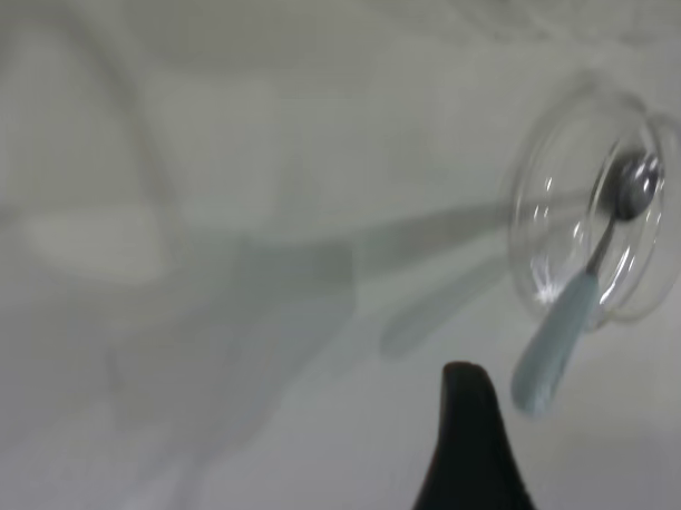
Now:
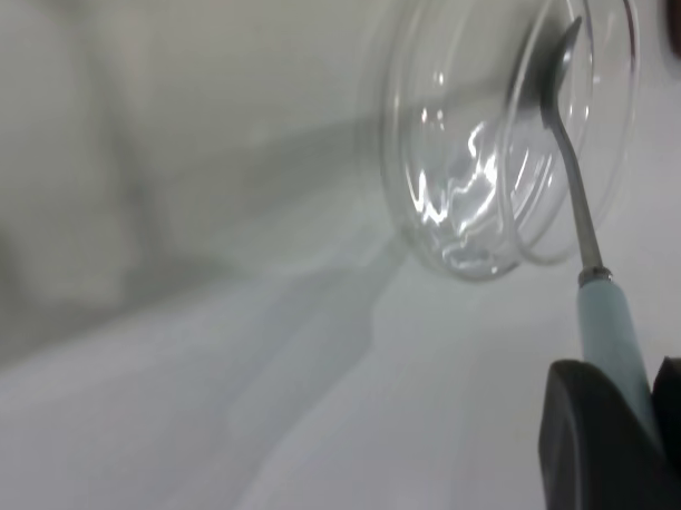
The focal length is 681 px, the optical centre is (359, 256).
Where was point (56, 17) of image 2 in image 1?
[363, 148]
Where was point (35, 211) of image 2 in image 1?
[341, 242]
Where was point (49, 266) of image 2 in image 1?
[342, 272]
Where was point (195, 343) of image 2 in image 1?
[400, 331]
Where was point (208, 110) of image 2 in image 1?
[422, 197]
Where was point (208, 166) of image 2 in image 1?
[418, 227]
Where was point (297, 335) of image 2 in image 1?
[454, 341]
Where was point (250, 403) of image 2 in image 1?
[424, 379]
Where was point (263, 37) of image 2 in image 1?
[453, 158]
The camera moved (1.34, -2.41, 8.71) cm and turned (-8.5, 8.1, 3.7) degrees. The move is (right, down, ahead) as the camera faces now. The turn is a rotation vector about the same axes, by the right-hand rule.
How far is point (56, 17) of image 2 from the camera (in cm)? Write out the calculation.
In image 1: (363, 148)
Lens distortion: small
With the camera's turn undone = (363, 148) rotated by (8.5, -8.1, -3.7) degrees = (254, 43)
Parallax in x = 254 − 56 = 198 px
Pixels from centre = 254 − 359 = -105 px
Depth = (focal length × move right − pixels from centre × move ahead) ÷ parallax = (681 × 1.34 − (-105) × 8.71) ÷ 198 = (912.54 − (-914.55)) ÷ 198 = 1827.09 ÷ 198 = 9.2 cm
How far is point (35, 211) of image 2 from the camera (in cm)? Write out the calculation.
In image 1: (341, 242)
Lens distortion: small
With the camera's turn undone = (341, 242) rotated by (8.5, -8.1, -3.7) degrees = (238, 143)
Parallax in x = 238 − 35 = 203 px
Pixels from centre = 238 − 359 = -121 px
Depth = (focal length × move right − pixels from centre × move ahead) ÷ parallax = (681 × 1.34 − (-121) × 8.71) ÷ 203 = (912.54 − (-1053.91)) ÷ 203 = 1966.45 ÷ 203 = 9.7 cm
